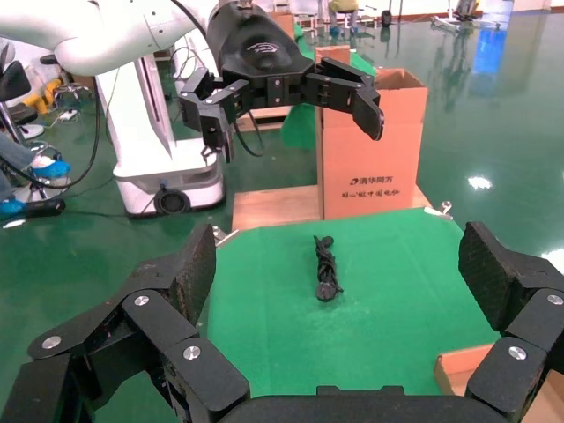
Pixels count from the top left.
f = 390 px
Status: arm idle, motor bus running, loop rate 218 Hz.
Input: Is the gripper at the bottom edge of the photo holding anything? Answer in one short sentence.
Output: No, its jaws are open and it isn't holding anything.
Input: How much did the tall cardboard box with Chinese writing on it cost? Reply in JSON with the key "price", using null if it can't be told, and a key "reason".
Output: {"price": null, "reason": "The photo doesn't show what the box cost."}
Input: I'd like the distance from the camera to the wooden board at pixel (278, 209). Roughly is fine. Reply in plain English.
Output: Close to 217 centimetres.
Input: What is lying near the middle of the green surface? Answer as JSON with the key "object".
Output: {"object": "a bundled black cable with a rounded black end"}
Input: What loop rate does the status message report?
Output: 218 Hz
